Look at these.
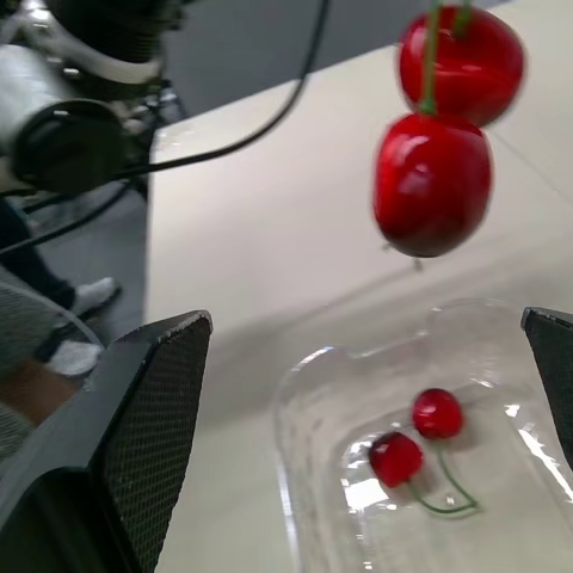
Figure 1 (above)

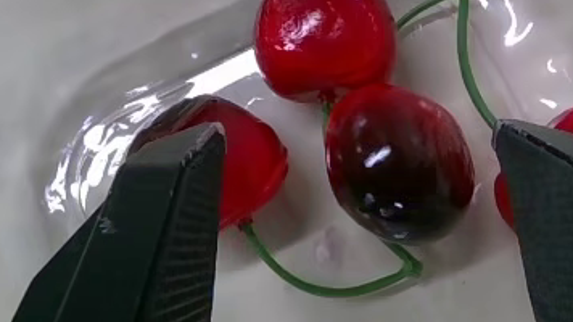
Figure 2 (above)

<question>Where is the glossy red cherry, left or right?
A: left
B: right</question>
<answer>B</answer>
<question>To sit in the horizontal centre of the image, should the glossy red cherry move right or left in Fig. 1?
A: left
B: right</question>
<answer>A</answer>
